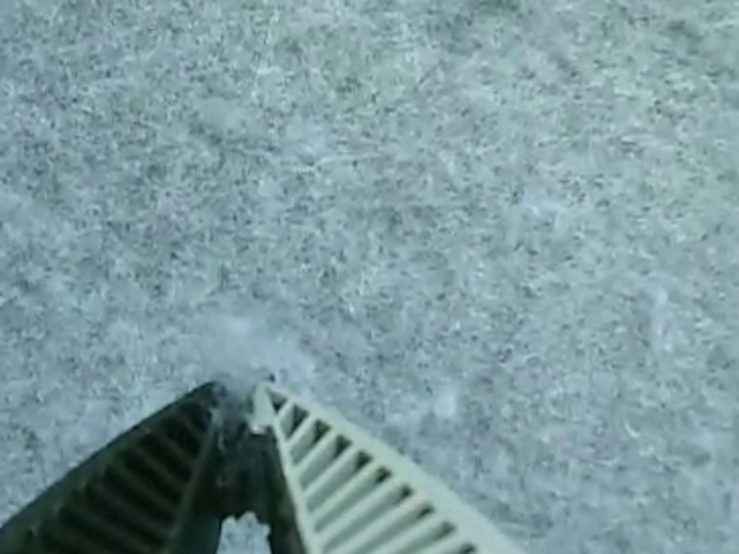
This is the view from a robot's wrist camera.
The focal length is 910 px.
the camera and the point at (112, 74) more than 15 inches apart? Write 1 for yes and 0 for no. 0
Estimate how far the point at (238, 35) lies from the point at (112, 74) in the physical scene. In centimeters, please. 2.6
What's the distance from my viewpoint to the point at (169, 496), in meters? 0.105
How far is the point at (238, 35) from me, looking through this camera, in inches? 7.0
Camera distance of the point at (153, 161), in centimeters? 17.3
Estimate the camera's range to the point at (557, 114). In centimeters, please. 18.0
